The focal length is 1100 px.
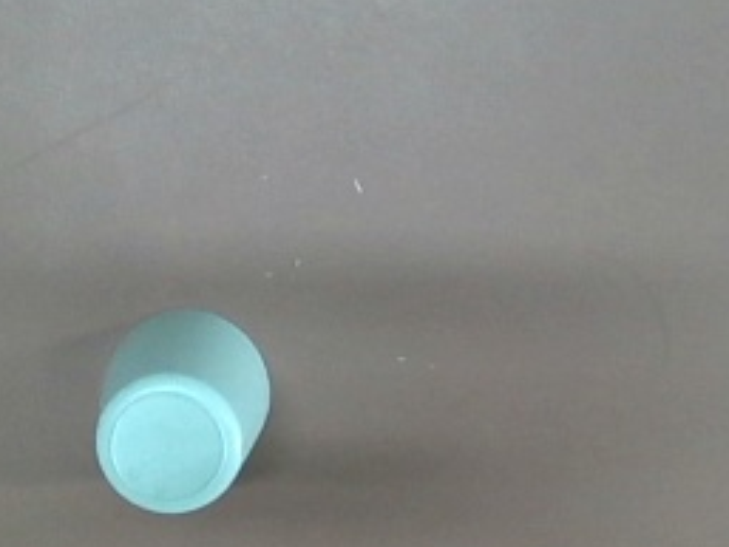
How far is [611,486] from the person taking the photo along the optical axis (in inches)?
20.38

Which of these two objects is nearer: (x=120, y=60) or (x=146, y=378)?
(x=146, y=378)

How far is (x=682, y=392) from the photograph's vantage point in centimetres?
51.3

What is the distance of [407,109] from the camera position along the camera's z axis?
0.485 m

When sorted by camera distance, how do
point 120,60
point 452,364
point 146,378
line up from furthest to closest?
point 452,364
point 120,60
point 146,378

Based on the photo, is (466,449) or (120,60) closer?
(120,60)

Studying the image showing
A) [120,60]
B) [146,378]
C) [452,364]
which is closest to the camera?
[146,378]

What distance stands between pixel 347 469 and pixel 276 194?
13.1 centimetres

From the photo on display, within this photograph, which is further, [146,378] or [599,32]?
[599,32]

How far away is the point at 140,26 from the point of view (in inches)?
18.56

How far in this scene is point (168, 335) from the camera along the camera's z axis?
18.03 inches

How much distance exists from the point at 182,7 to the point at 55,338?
0.156 metres

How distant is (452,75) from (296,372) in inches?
5.83

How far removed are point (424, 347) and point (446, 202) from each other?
66 mm

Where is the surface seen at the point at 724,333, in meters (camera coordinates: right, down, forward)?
(0.164, 0.028, 0.510)

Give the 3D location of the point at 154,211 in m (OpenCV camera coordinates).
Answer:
(-0.093, -0.027, 0.483)

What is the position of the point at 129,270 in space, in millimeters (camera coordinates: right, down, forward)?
(-105, -1, 486)

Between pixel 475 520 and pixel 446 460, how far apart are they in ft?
0.108

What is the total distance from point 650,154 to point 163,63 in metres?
0.216

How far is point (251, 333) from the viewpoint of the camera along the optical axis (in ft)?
1.623

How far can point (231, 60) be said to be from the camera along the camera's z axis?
476 mm

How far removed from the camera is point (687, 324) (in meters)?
0.508

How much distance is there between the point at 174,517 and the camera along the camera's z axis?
50.5 centimetres
